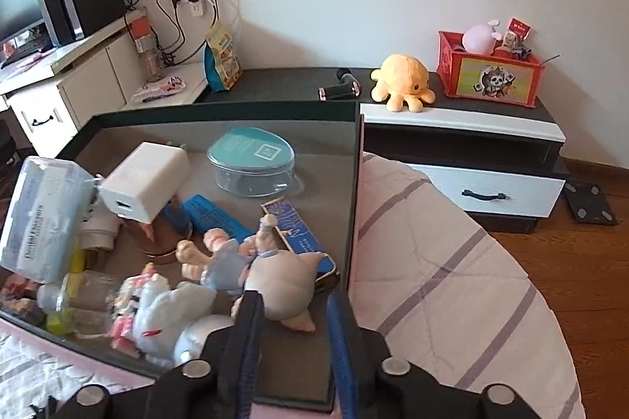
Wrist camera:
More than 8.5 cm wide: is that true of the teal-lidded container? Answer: nope
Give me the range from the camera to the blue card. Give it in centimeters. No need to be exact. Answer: 23
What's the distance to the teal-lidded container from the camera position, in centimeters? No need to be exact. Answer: 26
